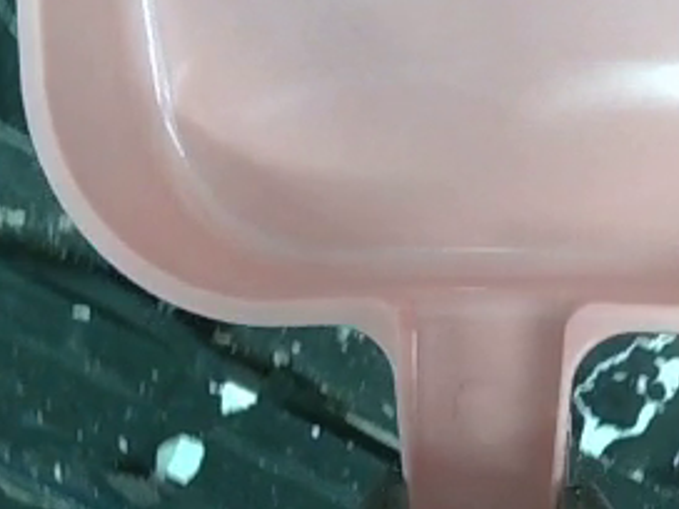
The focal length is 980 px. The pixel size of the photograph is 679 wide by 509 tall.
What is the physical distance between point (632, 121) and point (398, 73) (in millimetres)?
38

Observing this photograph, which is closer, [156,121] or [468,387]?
[468,387]

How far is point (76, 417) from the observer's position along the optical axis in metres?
0.297

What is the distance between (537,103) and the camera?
0.517ft

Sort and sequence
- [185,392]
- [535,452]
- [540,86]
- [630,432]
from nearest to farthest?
[535,452] → [540,86] → [630,432] → [185,392]

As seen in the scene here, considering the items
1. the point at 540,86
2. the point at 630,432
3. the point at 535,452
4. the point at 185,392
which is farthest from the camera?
the point at 185,392

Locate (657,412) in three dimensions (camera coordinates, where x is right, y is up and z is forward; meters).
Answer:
(0.089, -0.044, 0.263)

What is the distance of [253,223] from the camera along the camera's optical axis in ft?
0.556

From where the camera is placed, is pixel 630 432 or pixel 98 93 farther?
pixel 630 432

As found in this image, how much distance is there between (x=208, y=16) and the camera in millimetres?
169

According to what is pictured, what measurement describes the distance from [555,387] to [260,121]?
68 millimetres

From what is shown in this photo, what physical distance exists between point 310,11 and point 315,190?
1.12 inches

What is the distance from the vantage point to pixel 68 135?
0.506 ft

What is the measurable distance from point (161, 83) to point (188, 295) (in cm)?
4.3

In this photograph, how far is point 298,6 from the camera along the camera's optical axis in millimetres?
165

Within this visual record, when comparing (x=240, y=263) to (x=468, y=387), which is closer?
(x=468, y=387)

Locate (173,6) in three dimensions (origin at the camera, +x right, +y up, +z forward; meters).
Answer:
(-0.026, 0.040, 0.170)

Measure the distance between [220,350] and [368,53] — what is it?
0.452ft

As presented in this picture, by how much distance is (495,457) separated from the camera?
13.8 centimetres

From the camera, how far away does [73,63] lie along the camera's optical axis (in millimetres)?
159

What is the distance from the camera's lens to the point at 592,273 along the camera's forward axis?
15.3 cm

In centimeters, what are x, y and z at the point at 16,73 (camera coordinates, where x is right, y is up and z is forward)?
(-7.6, 4.2, 25.6)

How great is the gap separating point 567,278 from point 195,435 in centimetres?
16.9
